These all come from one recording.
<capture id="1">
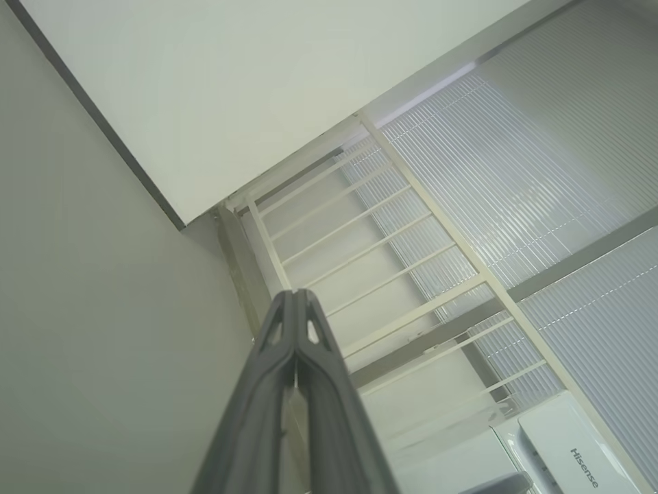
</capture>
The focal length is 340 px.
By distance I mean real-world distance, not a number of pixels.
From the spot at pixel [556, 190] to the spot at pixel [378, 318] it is 0.89 m.
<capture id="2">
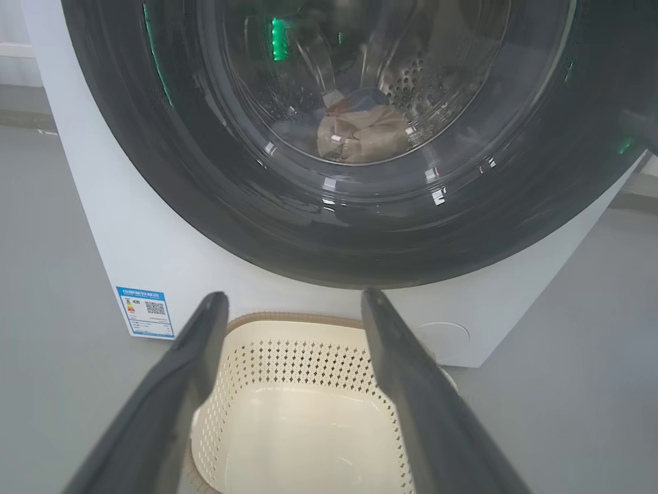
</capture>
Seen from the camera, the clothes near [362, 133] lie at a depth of 0.41 m.
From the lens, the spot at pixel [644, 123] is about 0.25 m away.
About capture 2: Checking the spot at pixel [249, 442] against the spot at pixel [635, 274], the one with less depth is the spot at pixel [249, 442].
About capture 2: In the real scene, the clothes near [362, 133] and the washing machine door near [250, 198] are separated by 0.18 m, point to point.
